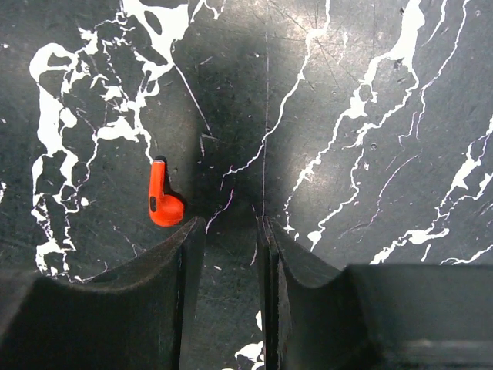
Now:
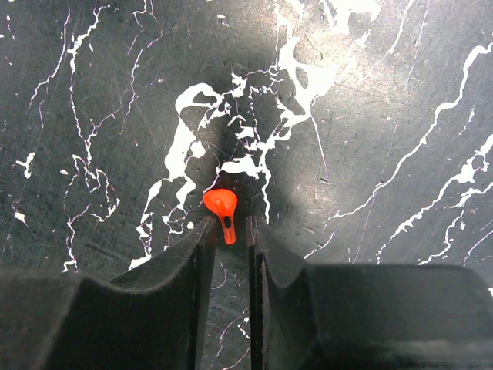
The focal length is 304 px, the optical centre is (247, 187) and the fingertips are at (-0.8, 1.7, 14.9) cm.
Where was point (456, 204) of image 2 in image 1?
[354, 143]
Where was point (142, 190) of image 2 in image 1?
[25, 170]
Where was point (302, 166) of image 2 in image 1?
[180, 121]
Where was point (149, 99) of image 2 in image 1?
[2, 68]
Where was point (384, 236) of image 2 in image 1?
[286, 188]
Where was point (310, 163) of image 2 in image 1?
[187, 118]
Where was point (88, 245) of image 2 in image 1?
out of view
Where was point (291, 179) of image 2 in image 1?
[172, 137]
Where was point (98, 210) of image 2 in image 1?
out of view
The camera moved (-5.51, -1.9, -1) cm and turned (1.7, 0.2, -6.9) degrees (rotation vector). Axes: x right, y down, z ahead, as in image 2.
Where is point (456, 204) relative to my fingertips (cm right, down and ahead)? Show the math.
In image 1: (354, 143)
Lens distortion: small
Without the rotation = (354, 143) rotated by (-1.7, -0.2, 6.9) degrees = (356, 165)
Shift in x = 356 - 456 = -100 px
Pixels from centre = 356 - 247 = 109 px
Depth = (focal length × move right - pixels from centre × move ahead) / shift = (304 × (-5.51) - 109 × (-1)) / (-100) = (-1675.04 - (-109)) / (-100) = -1566.04 / (-100) = 15.7 cm
Right of the camera ≈ 11.0 cm
Down from the camera ≈ 0.9 cm
From the fingertips = (right, down, depth) - fingertips = (11.0, 0.9, 15.7) - (-0.8, 1.7, 14.9) = (11.8, -0.8, 0.8) cm
Between the fingers? no
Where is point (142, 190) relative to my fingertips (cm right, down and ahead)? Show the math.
In image 1: (25, 170)
Lens distortion: small
Without the rotation = (25, 170) rotated by (-1.7, -0.2, 6.9) degrees = (27, 152)
Shift in x = 27 - 142 = -115 px
Pixels from centre = 27 - 247 = -220 px
Depth = (focal length × move right - pixels from centre × move ahead) / shift = (304 × (-5.51) - (-220) × (-1)) / (-115) = (-1675.04 - 220) / (-115) = -1895.04 / (-115) = 16.5 cm
Right of the camera = (x - centre x) × depth / focal length = (142 - 247) × 16.5 / 304 = -5.7 cm
Down from the camera = (y - centre y) × depth / focal length = (190 - 187) × 16.5 / 304 = 0.2 cm
From the fingertips = (right, down, depth) - fingertips = (-5.7, 0.2, 16.5) - (-0.8, 1.7, 14.9) = (-4.9, -1.5, 1.6) cm
Between the fingers? no
